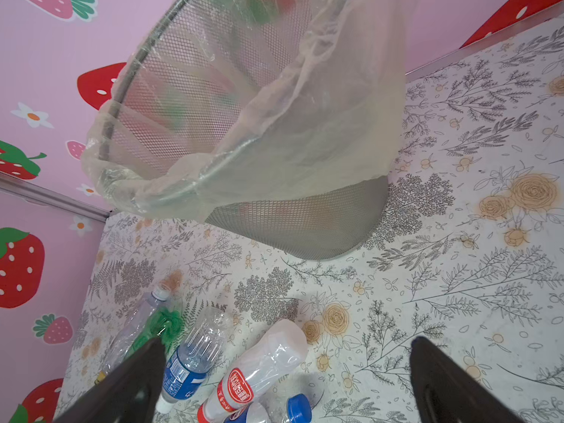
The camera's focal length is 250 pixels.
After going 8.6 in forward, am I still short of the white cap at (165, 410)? no
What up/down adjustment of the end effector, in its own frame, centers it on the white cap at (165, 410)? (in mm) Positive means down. 364
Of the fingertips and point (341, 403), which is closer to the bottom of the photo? point (341, 403)
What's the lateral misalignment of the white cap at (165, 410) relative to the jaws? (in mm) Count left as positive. 193
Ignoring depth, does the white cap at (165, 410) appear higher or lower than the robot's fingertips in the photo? lower
